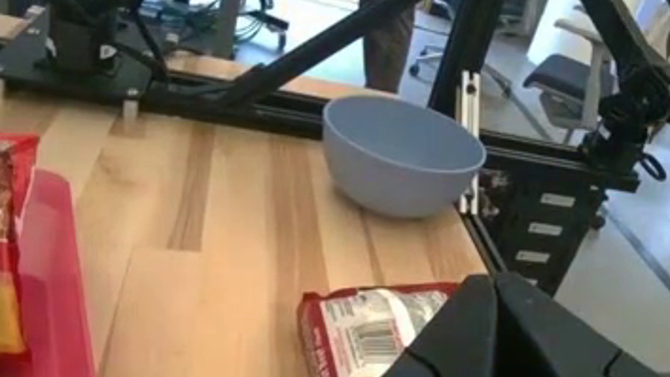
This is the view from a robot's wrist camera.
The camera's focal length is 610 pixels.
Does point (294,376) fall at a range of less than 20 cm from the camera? No.
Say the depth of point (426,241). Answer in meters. 0.535 m.
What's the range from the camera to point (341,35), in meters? 0.611 m.
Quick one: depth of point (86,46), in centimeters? 60.3 cm.
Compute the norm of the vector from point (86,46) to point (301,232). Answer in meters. 0.273 m.
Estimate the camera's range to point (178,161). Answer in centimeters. 56.3 cm.
